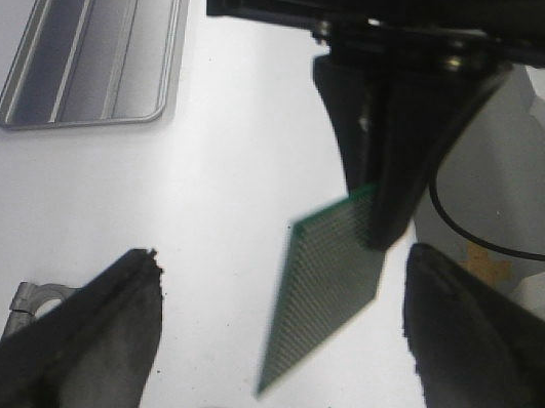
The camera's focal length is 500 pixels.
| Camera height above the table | 31.9cm. |
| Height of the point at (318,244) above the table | 17.9cm. |
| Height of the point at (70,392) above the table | 24.1cm. |
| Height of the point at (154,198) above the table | 0.0cm. |
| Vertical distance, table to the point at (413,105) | 20.1cm. |
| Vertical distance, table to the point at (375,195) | 16.7cm. |
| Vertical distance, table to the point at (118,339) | 22.8cm. |
